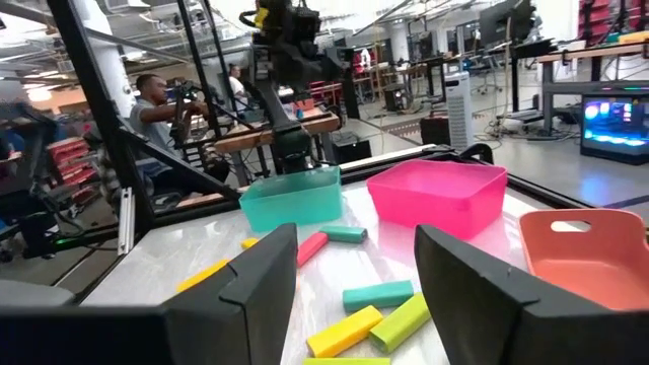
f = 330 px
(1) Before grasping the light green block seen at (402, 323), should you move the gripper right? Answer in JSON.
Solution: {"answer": true}
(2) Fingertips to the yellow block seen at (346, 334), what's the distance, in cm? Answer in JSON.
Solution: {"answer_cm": 23.0}
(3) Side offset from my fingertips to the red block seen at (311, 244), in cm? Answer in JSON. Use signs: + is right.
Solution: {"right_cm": -3.0}
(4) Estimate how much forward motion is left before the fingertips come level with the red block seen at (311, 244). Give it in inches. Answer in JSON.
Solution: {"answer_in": 12.8}
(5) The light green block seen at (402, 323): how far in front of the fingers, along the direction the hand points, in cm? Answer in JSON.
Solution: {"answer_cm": 14.1}
